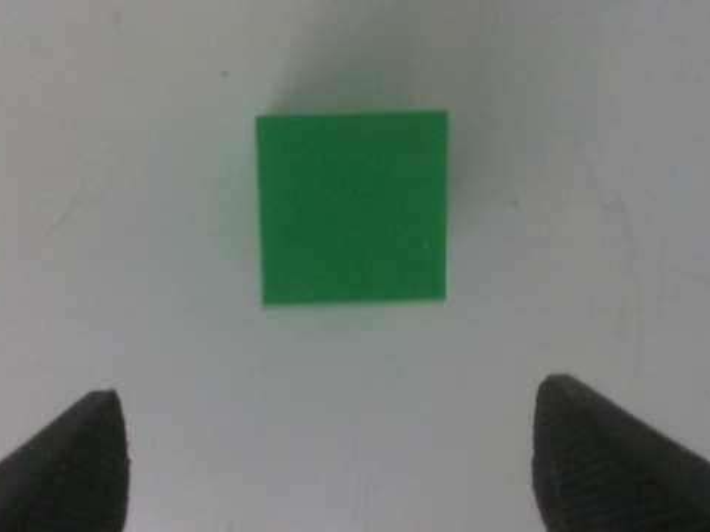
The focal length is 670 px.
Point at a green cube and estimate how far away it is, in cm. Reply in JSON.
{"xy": [351, 167], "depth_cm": 16.9}
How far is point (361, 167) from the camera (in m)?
0.17
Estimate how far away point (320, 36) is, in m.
0.21
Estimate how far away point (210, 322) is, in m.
0.23
